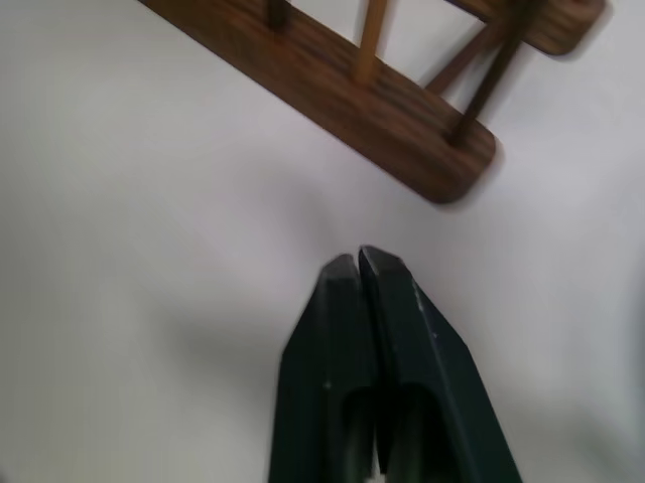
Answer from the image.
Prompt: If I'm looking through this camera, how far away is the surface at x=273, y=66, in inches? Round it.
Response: 6 inches.

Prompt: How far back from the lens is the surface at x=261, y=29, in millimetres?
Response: 148 millimetres.

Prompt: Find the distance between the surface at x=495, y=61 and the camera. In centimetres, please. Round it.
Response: 11 centimetres.

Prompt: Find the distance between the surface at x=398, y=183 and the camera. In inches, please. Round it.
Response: 6 inches.

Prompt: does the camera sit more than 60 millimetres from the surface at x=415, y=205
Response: Yep.

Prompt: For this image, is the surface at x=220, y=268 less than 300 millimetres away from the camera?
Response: Yep.

